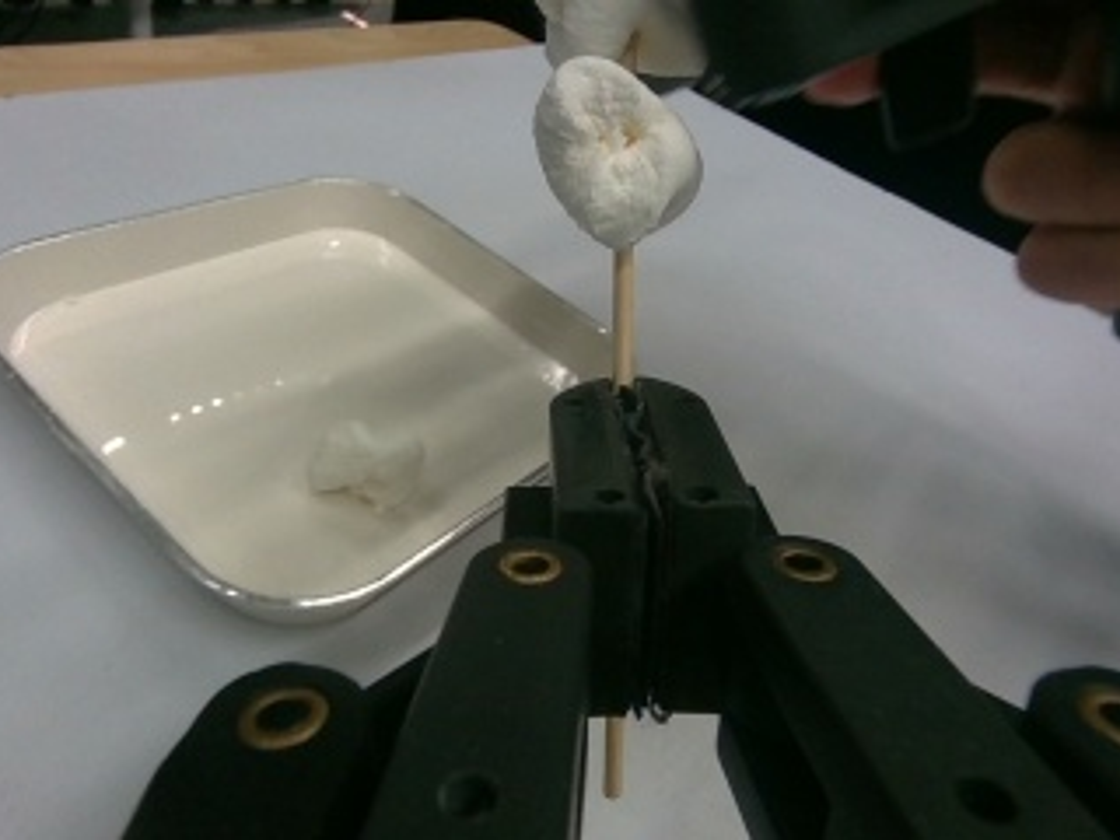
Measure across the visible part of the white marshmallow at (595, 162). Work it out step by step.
Real size ≈ 2.1 cm
Opposite edges: (560, 198), (659, 99)
Size in the image = sqrt((659 - 560)^2 + (198 - 99)^2) = 140 px
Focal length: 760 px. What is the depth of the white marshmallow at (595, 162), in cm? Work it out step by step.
Distance = focal length * real size / size in the image = 760 * 2.1 / 140 = 11.4 cm
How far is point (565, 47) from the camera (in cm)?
12.1
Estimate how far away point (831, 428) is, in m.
0.282
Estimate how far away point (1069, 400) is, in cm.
34.5
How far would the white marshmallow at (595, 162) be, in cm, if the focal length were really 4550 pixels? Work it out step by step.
Distance = focal length * real size / size in the image = 4550 * 2.1 / 140 = 68.2 cm
